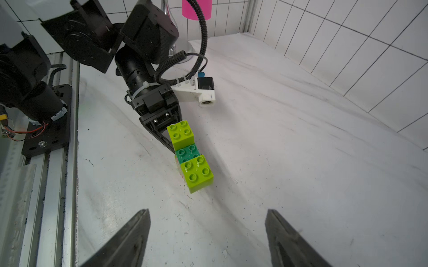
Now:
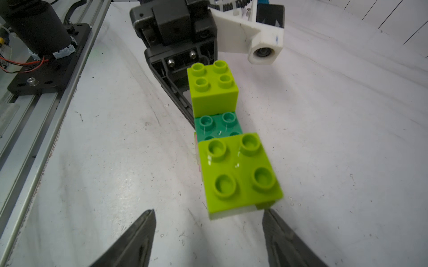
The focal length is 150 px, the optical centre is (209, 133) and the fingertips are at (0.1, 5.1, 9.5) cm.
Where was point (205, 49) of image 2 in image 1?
[173, 110]
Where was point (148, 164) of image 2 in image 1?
[148, 182]
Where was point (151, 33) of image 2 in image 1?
[142, 108]
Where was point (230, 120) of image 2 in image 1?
[193, 149]
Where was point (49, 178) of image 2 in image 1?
[83, 208]
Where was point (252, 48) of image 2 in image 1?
[199, 102]
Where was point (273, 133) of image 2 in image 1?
[223, 143]
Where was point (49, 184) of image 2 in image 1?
[84, 211]
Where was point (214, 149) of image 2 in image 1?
[187, 165]
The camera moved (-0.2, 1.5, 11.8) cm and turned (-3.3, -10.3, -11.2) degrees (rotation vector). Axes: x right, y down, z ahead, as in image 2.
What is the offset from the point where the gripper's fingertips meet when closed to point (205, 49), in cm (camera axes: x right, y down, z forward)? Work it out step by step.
In image 1: (173, 110)
Lens distortion: small
Corrected for the turn = (173, 110) rotated by (3.3, 10.3, 11.2) degrees = (206, 98)
Shift in y = 98 − 49 = 49 px
Pixels from centre = 98 − 133 = -35 px
Depth = (focal length × move down − pixels from centre × move ahead) ÷ shift = (150 × 1.5 − (-35) × 11.8) ÷ 49 = (225 − (-413)) ÷ 49 = 638 ÷ 49 = 13.0 cm
Right of the camera ≈ -0.4 cm
Down from the camera ≈ -6.8 cm
Offset = (right, down, depth) − fingertips = (-0.4, -6.8, 13.0) − (0.1, 5.1, 9.5) = (-0.5, -11.9, 3.5) cm
Would the fingertips close on that exact spot? no
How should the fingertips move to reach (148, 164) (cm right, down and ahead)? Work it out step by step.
In image 1: (148, 182)
Lens distortion: small
Corrected for the turn = (148, 182) rotated by (3.3, 10.3, 11.2) degrees = (171, 161)
Shift in x = 171 − 148 = 23 px
Pixels from centre = 171 − 209 = -38 px
Depth = (focal length × move right − pixels from centre × move ahead) ÷ shift = (150 × (-0.2) − (-38) × 11.8) ÷ 23 = (-30 − (-448.4)) ÷ 23 = 418.4 ÷ 23 = 18.2 cm
Right of the camera ≈ -7.4 cm
Down from the camera ≈ 3.5 cm
Offset = (right, down, depth) − fingertips = (-7.4, 3.5, 18.2) − (0.1, 5.1, 9.5) = (-7.5, -1.6, 8.7) cm
Would the fingertips close on that exact spot? no
